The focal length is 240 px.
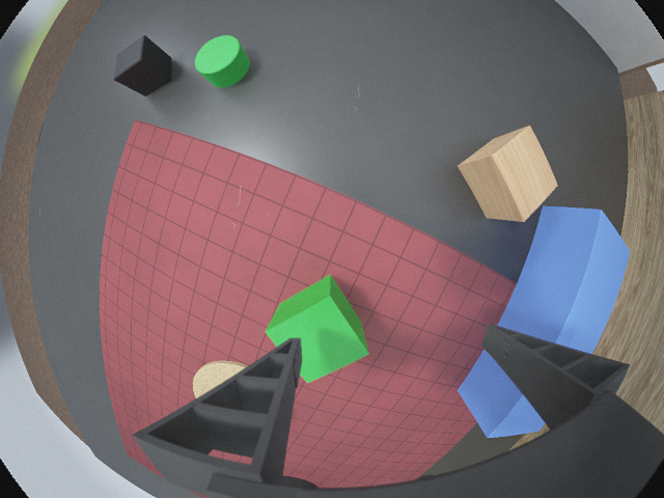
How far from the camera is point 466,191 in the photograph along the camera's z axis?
15.7cm

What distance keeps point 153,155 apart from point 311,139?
0.434 ft

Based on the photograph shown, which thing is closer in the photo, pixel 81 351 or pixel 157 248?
pixel 157 248

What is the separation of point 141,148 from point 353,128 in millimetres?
175

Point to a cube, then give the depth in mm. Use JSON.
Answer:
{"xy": [320, 328], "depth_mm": 128}

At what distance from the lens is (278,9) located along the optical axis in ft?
0.430

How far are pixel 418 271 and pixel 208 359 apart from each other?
0.621 ft

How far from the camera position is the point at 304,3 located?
0.426 feet

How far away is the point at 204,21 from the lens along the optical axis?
0.426 ft

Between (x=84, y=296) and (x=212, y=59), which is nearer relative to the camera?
(x=212, y=59)

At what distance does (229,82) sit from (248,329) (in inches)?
7.39

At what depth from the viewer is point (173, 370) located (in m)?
0.184

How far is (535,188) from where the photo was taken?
11.2 cm

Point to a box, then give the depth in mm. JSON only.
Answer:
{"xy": [551, 308], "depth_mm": 122}

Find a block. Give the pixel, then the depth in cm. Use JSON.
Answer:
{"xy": [509, 175], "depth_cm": 11.1}

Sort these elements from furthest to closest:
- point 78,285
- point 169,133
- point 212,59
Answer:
point 78,285 → point 169,133 → point 212,59

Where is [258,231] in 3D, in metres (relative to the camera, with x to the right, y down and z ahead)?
(-0.050, -0.012, 0.162)

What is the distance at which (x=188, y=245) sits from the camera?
0.536 feet

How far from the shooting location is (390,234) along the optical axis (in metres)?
0.162

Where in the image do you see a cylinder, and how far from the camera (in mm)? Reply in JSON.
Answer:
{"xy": [222, 61], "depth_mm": 118}

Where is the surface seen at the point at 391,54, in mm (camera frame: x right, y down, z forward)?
(45, -147, 140)
